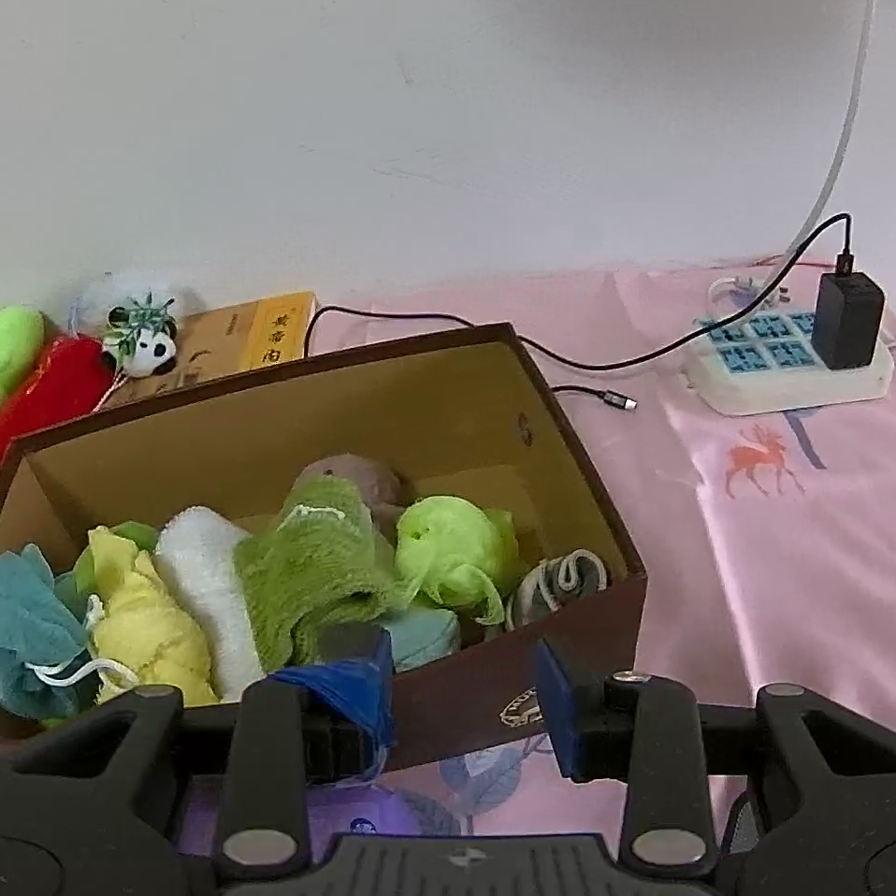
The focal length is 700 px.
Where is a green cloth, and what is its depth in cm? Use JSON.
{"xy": [317, 568], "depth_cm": 25.5}
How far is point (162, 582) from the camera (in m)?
0.291
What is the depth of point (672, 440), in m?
0.478
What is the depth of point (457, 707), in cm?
27.7
